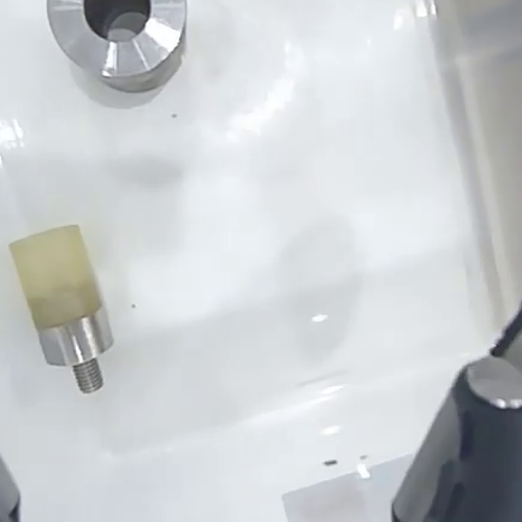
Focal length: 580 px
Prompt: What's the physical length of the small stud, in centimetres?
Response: 6.4 centimeters.

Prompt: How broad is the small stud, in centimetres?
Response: 2.6 centimeters.

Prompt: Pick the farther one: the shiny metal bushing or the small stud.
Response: The small stud.

